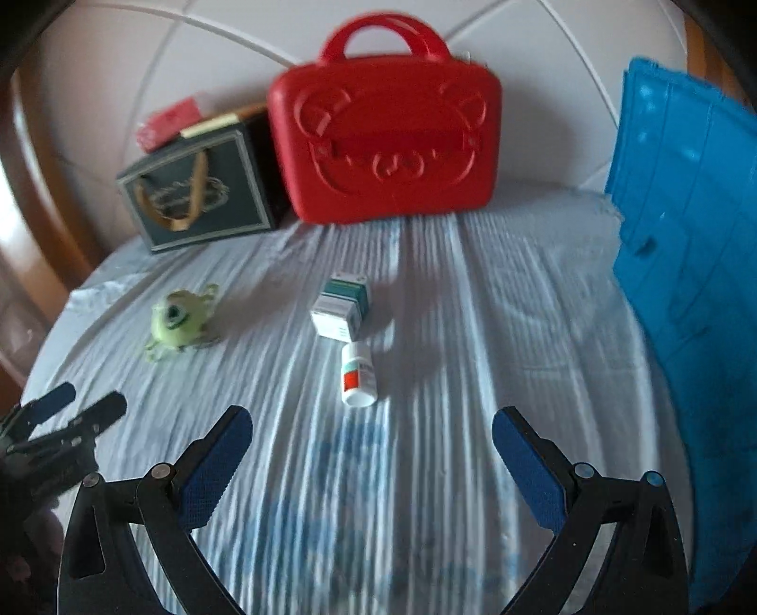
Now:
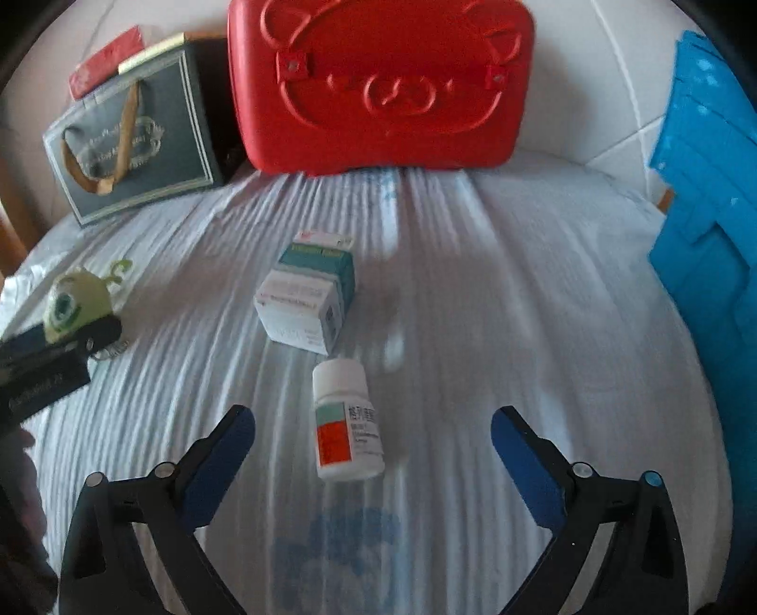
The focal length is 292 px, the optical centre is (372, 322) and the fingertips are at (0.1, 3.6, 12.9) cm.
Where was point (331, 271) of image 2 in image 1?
[353, 296]
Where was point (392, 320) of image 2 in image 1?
[389, 323]
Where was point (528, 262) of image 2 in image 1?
[488, 282]
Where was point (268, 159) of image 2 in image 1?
[308, 215]
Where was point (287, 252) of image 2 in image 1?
[327, 283]
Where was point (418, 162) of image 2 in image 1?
[417, 211]
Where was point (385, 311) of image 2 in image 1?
[386, 318]
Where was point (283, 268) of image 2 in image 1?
[325, 294]
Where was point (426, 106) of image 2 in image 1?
[418, 173]
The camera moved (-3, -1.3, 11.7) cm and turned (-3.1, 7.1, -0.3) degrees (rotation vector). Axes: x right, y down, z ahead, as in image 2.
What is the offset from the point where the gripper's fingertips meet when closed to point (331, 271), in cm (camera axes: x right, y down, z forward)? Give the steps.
Match in image 1: (353, 296)
Lens distortion: small
Without the rotation = (353, 296) rotated by (3.1, -7.1, 0.3) degrees = (316, 279)
Disparity in x = 316 − 331 = -15 px
Pixels from centre = 316 − 372 = -56 px
Depth = (focal length × move right − pixels from centre × move ahead) ÷ disparity = (292 × (-3) − (-56) × 11.7) ÷ (-15) = (-876 − (-655.2)) ÷ (-15) = -220.8 ÷ (-15) = 14.7 cm
Right of the camera = (x − centre x) × depth ÷ focal length = (331 − 372) × 14.7 ÷ 292 = -2.1 cm
Down from the camera = (y − centre y) × depth ÷ focal length = (271 − 322) × 14.7 ÷ 292 = -2.6 cm
Offset = (right, down, depth) − fingertips = (-2.1, -2.6, 14.7) − (0.1, 3.6, 12.9) = (-2.2, -6.2, 1.8) cm
Is that point where the fingertips would close? no
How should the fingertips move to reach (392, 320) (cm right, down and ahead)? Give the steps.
Match in image 1: (389, 323)
Lens distortion: small
Without the rotation = (389, 323) rotated by (3.1, -7.1, 0.3) degrees = (353, 307)
Disparity in x = 353 − 392 = -39 px
Pixels from centre = 353 − 372 = -19 px
Depth = (focal length × move right − pixels from centre × move ahead) ÷ disparity = (292 × (-3) − (-19) × 11.7) ÷ (-39) = (-876 − (-222.3)) ÷ (-39) = -653.7 ÷ (-39) = 16.8 cm
Right of the camera = (x − centre x) × depth ÷ focal length = (392 − 372) × 16.8 ÷ 292 = 1.2 cm
Down from the camera = (y − centre y) × depth ÷ focal length = (320 − 322) × 16.8 ÷ 292 = -0.1 cm
Offset = (right, down, depth) − fingertips = (1.2, -0.1, 16.8) − (0.1, 3.6, 12.9) = (1.1, -3.7, 3.9) cm
Is that point where the fingertips would close? no
